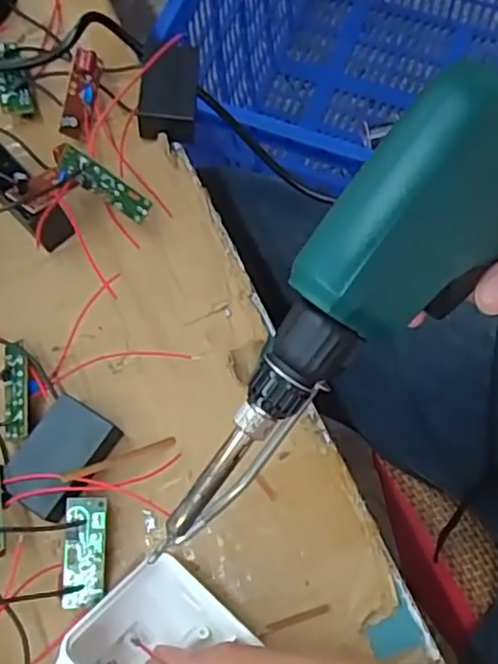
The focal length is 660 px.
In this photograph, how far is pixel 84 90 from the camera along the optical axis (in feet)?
1.157

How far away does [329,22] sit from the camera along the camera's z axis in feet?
4.508

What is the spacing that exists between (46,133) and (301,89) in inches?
41.00

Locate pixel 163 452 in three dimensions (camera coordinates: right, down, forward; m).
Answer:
(-0.038, 0.054, 0.293)

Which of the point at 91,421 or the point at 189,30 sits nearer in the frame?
the point at 91,421

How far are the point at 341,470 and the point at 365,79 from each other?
116.0cm

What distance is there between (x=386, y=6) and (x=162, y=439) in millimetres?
1284

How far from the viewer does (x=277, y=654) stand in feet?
0.741

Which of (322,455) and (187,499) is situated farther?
(322,455)

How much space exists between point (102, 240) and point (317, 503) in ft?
0.551

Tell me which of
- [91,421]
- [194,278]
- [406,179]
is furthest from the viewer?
[194,278]

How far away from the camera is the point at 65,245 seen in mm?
339

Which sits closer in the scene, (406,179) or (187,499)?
(406,179)

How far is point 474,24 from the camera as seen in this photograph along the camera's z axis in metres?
1.281

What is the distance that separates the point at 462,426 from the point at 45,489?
309 mm

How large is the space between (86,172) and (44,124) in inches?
2.83

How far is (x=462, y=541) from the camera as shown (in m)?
0.515

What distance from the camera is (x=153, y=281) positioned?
1.083 feet

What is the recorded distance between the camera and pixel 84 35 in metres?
0.365

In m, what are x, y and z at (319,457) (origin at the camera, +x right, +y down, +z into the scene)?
(0.032, 0.057, 0.292)

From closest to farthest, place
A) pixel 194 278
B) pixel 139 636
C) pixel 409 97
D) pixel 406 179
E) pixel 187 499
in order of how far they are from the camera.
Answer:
pixel 406 179 < pixel 187 499 < pixel 139 636 < pixel 194 278 < pixel 409 97

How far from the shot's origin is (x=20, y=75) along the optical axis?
0.363m

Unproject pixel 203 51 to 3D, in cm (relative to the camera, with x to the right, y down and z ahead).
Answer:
(-6.3, -40.4, 100.9)
